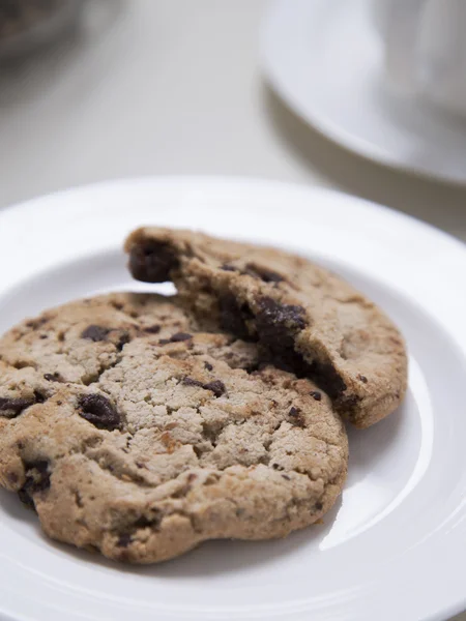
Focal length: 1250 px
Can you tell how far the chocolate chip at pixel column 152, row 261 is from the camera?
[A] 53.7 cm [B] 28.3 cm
[B] 28.3 cm
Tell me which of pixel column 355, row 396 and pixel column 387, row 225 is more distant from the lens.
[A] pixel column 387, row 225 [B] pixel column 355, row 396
[A] pixel column 387, row 225
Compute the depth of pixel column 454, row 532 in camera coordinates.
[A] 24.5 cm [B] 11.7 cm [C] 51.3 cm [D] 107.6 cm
[A] 24.5 cm
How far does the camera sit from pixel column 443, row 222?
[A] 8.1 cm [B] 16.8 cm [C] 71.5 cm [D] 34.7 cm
[D] 34.7 cm
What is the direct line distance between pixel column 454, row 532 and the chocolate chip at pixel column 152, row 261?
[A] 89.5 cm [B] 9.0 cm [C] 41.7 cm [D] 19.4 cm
[B] 9.0 cm
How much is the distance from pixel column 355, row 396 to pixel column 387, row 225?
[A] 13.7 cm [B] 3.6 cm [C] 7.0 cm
[C] 7.0 cm
